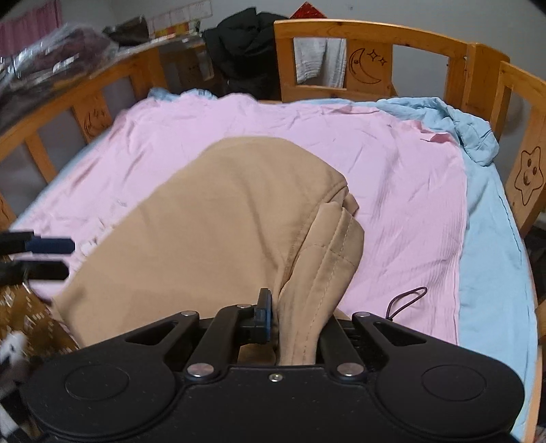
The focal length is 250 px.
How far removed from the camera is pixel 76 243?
13.38 inches

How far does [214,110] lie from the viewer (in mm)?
608

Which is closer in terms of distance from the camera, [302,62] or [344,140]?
[344,140]

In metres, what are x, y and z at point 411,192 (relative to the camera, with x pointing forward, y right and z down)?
(0.350, 0.208, -0.064)

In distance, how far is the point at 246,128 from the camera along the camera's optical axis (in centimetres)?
54.0

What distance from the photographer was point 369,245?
295 mm

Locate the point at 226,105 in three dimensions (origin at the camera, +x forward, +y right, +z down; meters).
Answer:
(0.615, -0.138, -0.349)

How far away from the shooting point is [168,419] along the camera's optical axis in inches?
1.45

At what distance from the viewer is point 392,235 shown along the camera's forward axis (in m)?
0.297

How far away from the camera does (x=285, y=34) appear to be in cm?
53.2

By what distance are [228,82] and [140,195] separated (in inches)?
32.22

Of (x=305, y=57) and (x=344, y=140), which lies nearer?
(x=344, y=140)

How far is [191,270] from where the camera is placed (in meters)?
0.173

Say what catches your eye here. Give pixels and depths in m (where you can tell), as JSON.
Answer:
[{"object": "blue sheet", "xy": [491, 239], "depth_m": 0.275}, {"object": "tan garment", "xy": [212, 222]}, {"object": "brown patterned cloth", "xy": [27, 317]}]

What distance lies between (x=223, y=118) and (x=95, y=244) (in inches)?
16.67

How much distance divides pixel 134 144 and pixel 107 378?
0.640 meters

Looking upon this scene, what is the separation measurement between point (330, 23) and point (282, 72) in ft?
0.694

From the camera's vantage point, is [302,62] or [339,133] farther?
[302,62]
